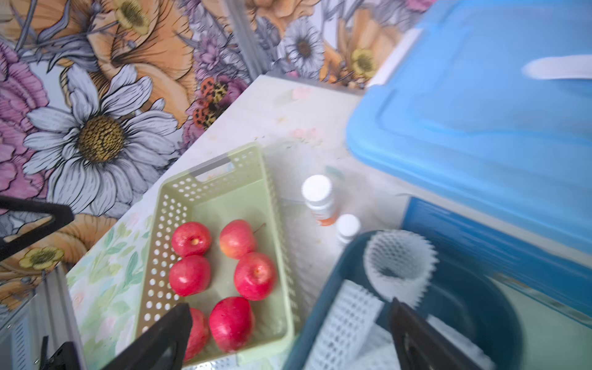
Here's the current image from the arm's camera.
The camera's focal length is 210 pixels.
<question>what depth is the point at (x=51, y=19) at
(A) 36cm
(B) 25cm
(C) 52cm</question>
<answer>(A) 36cm</answer>
<question>what depth is the point at (x=174, y=266) at
(A) 19cm
(B) 32cm</question>
<answer>(B) 32cm</answer>
<question>what depth is the point at (x=374, y=162) at
(A) 18cm
(B) 39cm</question>
<answer>(A) 18cm</answer>
<question>what depth is the point at (x=118, y=136) at
(A) 103cm
(B) 70cm
(C) 150cm
(D) 48cm</question>
<answer>(D) 48cm</answer>
<question>what depth is the point at (x=308, y=339) at
(A) 22cm
(B) 36cm</question>
<answer>(A) 22cm</answer>
<question>what depth is the point at (x=367, y=129) at
(A) 18cm
(B) 35cm</question>
<answer>(A) 18cm</answer>
<question>Tell me the distance from the viewpoint to the point at (x=420, y=63).
(A) 32cm
(B) 20cm</question>
<answer>(B) 20cm</answer>
<question>Q: distance between the point at (x=51, y=19) and the point at (x=420, y=63)?
(A) 41cm
(B) 82cm
(C) 115cm
(D) 58cm</question>
<answer>(D) 58cm</answer>
